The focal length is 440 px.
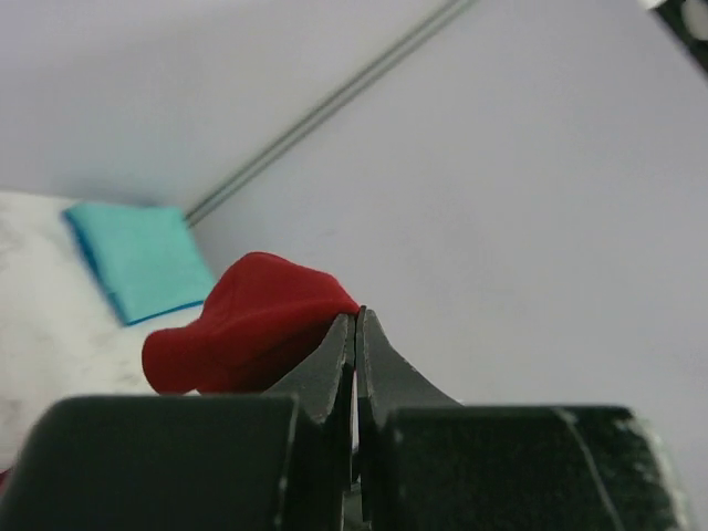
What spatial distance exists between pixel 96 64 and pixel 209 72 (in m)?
0.15

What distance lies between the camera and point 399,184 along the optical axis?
83.2 cm

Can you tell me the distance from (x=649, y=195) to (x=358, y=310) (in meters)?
0.73

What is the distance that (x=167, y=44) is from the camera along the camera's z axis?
0.55 m

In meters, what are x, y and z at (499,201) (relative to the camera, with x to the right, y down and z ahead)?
(0.249, -0.117, 0.772)

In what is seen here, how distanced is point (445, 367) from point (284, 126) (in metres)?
0.56

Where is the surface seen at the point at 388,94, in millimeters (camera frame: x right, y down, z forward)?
(55, -335, 837)

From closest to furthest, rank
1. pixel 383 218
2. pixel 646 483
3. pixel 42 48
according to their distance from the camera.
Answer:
pixel 646 483
pixel 42 48
pixel 383 218

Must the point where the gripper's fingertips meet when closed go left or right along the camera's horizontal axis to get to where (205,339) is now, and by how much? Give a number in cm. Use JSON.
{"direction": "left", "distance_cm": 5.4}

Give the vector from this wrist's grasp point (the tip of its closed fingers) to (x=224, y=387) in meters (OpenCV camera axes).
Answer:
(-0.048, 0.025, 0.007)

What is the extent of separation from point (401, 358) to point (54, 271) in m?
0.70

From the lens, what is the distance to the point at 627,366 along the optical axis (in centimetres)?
70.8

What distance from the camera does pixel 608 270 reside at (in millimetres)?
715

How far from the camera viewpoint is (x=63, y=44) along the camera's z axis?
48.4 cm

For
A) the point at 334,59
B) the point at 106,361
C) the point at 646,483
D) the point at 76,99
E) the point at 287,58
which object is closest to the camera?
the point at 646,483

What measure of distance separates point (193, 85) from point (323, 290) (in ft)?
1.97

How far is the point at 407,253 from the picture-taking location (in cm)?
82.8

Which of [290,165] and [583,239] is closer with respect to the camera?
[583,239]

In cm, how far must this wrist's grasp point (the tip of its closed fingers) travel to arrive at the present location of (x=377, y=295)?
70.1

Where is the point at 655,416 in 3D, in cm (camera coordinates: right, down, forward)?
(47.9, 24.2, 69.5)

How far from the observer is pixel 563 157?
737 mm

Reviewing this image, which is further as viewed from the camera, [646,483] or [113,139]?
[113,139]

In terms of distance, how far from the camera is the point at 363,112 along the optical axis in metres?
0.85

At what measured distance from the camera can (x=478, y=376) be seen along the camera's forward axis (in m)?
0.79

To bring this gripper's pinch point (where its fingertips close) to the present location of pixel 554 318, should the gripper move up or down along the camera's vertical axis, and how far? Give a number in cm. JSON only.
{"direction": "down", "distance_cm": 6.9}

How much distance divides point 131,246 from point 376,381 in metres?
0.76
